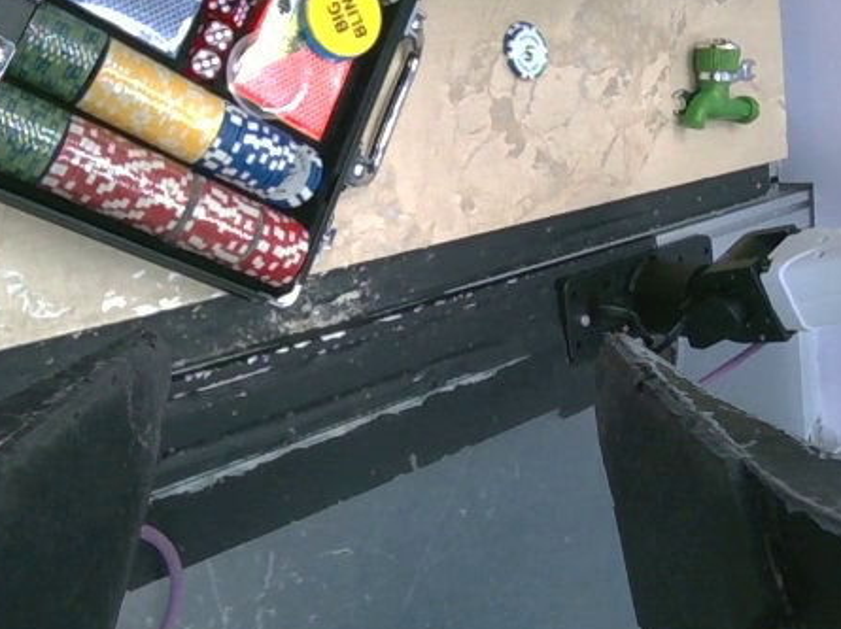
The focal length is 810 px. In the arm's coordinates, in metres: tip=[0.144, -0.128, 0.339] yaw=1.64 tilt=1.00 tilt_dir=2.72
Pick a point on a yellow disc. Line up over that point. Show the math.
Yellow disc: at (344, 6)
Going straight down, the gripper lands at: (22, 251)
Error right in the picture ≈ 0.167 m
Error up in the picture ≈ 0.142 m
Picture right, in the arm's axes = (cos(yaw), sin(yaw)) = (cos(1.64), sin(1.64)) = (-0.069, 0.998)
Picture up, in the arm's axes = (-sin(yaw), cos(yaw)) = (-0.998, -0.069)
Move = error right × picture right + error up × picture up = 0.167 × (-0.069, 0.998) + 0.142 × (-0.998, -0.069) = (-0.153, 0.157) m
New position = tip + move = (0.144, -0.128) + (-0.153, 0.157) = (-0.009, 0.029) m
Length of the move = √((-0.153)² + 0.157²) = 0.219 m
Lined up before moving (within 0.02 m)? 0.219 ≥ 0.02, so no
